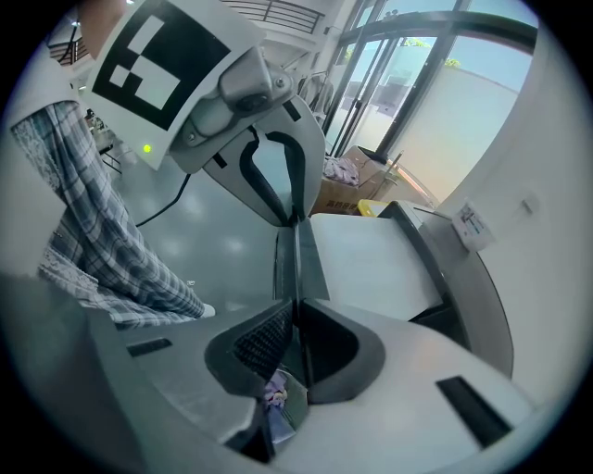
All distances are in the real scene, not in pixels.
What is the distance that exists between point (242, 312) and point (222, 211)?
54.65 inches

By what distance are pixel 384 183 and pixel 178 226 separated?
1805 mm

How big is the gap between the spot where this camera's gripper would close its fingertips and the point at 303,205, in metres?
0.085

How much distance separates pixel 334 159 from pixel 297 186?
134.6 centimetres

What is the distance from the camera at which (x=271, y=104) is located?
75 millimetres

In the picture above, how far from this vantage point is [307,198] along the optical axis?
133 mm

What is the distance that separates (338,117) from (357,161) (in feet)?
6.062

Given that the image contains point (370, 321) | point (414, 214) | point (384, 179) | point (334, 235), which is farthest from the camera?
point (384, 179)

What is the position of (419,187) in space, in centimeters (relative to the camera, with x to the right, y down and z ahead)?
(115.7, -42.9, 107.3)

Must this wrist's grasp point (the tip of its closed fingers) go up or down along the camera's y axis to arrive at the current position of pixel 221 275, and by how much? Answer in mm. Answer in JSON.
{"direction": "down", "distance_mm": 266}

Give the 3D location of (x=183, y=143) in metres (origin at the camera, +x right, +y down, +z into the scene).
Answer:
(-0.089, -0.068, 0.079)

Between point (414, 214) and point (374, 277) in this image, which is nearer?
point (374, 277)

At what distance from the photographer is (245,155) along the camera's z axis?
10.1cm

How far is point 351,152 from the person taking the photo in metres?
1.278

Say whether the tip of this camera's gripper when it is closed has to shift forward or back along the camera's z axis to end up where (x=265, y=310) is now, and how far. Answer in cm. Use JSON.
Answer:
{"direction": "back", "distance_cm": 2.4}

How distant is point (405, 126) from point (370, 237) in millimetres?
1799

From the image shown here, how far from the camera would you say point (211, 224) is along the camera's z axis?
3.715ft

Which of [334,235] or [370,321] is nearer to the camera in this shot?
[370,321]

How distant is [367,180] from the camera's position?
1.075m

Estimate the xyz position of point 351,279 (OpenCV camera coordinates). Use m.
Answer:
(0.062, 0.056, 0.156)

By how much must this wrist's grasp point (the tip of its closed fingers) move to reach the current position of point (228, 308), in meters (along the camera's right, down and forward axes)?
(-0.461, 0.456, 0.691)

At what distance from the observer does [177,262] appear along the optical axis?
84.5 centimetres

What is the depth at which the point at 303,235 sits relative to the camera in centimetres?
15.2

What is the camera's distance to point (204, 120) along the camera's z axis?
0.232 feet

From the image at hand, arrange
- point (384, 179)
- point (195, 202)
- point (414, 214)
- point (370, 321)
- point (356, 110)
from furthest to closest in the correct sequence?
point (356, 110) > point (195, 202) > point (384, 179) > point (414, 214) > point (370, 321)

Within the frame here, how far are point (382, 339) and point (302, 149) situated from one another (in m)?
0.130

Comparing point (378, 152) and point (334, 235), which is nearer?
point (334, 235)
